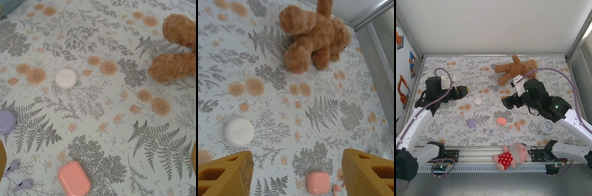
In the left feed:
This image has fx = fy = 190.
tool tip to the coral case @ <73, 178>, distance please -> Approximately 274mm.
